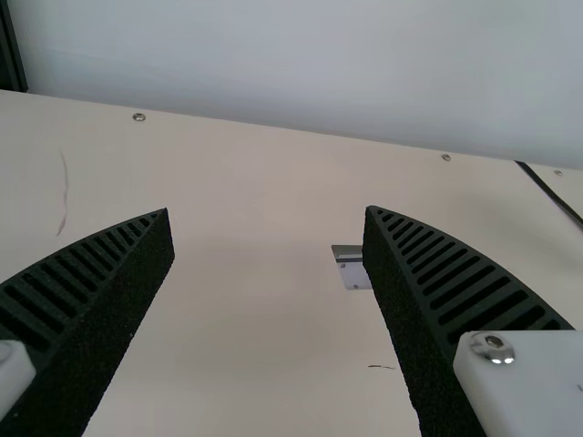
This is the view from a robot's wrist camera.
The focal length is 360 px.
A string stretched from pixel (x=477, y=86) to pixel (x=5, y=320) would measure 24 inches.
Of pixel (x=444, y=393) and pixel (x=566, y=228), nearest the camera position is pixel (x=444, y=393).
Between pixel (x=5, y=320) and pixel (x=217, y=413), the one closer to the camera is pixel (x=5, y=320).
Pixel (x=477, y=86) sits 21 inches from the camera.
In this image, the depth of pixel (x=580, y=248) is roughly 19 inches.
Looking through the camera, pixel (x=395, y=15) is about 17 inches away.
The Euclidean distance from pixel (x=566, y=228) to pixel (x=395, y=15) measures 15 inches.
